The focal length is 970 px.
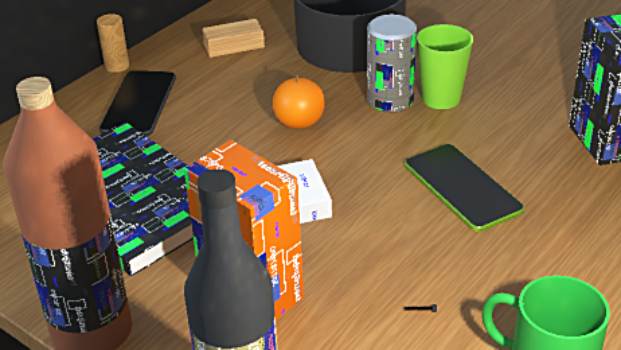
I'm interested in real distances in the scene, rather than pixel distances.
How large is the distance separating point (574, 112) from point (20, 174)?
2.439ft

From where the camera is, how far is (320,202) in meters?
1.165

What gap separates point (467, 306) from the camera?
1.062 meters

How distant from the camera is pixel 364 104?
1.375m

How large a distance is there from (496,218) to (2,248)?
1.938 ft

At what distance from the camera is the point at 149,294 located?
3.575 ft

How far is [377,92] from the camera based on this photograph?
1.339 m

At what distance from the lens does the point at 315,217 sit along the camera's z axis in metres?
1.177

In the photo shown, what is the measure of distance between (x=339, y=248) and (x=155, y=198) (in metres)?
0.234

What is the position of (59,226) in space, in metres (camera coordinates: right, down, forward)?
(-0.234, 0.048, 0.905)

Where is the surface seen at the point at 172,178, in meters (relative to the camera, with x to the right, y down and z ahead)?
(-0.172, 0.004, 1.215)

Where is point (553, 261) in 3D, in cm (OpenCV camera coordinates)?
(27.5, 9.8, 111.2)

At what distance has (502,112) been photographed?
1348mm

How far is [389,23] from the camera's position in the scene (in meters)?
1.307

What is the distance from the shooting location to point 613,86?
3.860 ft
